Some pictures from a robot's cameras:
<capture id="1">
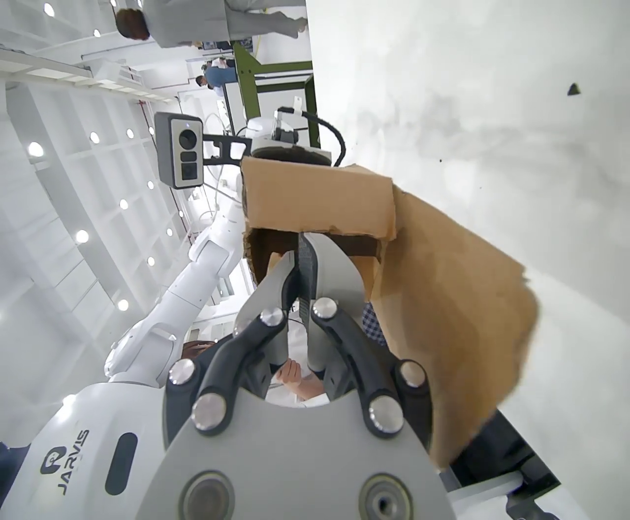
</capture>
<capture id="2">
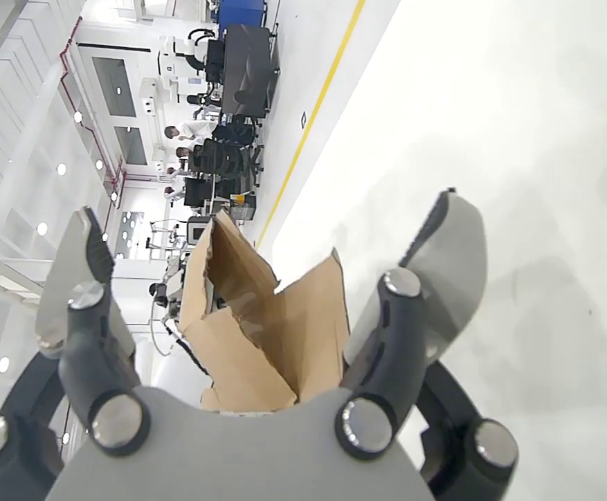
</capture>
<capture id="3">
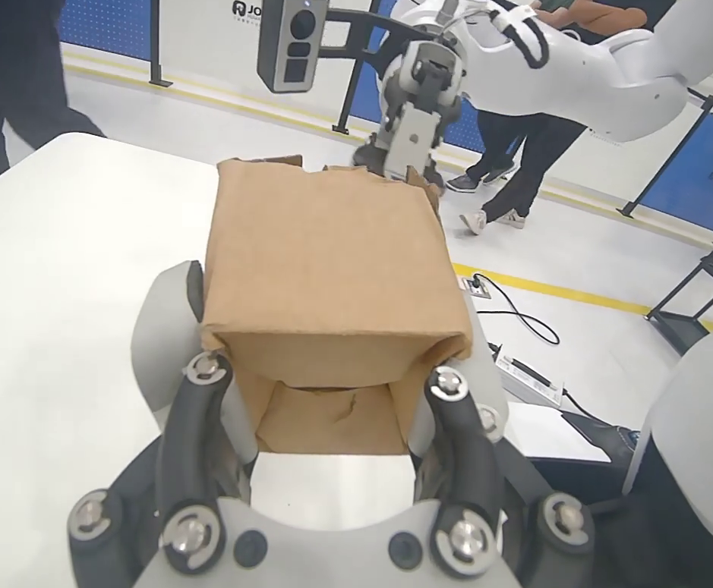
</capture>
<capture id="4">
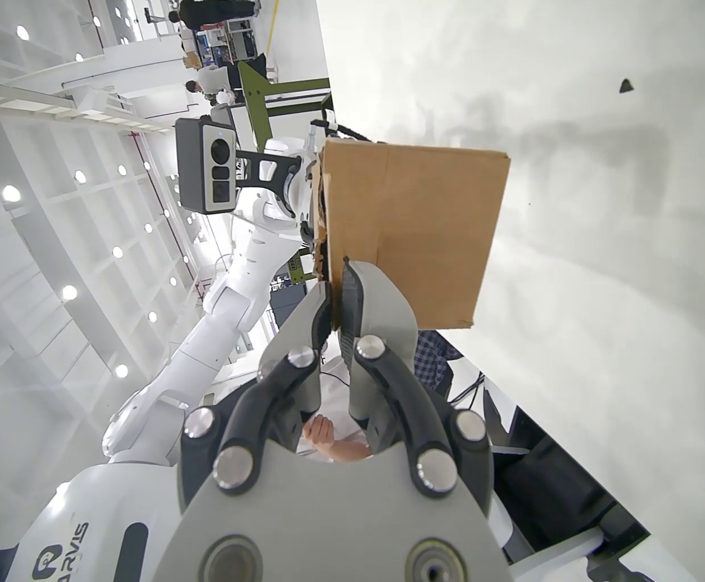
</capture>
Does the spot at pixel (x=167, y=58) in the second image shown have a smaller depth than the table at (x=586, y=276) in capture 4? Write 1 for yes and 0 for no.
0
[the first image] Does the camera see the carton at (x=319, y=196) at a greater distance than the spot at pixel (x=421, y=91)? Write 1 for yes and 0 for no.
0
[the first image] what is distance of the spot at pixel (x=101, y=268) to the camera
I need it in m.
~4.11 m
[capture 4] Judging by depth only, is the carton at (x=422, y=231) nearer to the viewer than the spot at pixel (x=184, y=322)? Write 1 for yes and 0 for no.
1
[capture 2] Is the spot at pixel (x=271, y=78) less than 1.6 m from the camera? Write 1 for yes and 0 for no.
0
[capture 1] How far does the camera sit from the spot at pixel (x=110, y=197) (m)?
~4.40 m
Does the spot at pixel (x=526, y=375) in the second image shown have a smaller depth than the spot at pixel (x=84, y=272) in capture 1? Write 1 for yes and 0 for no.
1
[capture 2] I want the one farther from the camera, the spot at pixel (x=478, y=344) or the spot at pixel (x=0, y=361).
the spot at pixel (x=0, y=361)
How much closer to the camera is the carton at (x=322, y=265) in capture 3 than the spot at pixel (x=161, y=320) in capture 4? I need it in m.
5.24 m
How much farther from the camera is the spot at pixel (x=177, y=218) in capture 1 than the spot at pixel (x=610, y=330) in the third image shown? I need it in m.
4.62 m
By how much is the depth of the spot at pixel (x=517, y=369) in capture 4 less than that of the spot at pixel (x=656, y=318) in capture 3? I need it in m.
1.78 m
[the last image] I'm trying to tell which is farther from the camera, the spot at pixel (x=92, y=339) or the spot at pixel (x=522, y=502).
the spot at pixel (x=92, y=339)
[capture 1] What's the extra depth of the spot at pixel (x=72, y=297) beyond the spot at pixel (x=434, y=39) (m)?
~3.25 m
